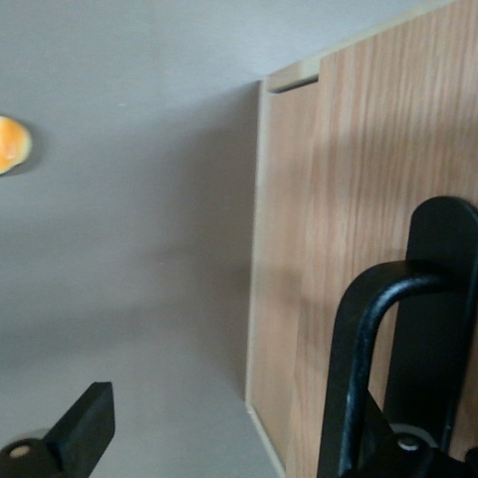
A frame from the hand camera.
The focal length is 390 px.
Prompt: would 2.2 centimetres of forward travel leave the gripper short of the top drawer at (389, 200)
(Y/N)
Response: N

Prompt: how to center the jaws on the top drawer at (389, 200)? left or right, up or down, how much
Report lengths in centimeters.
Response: right 7.0 / up 7.0

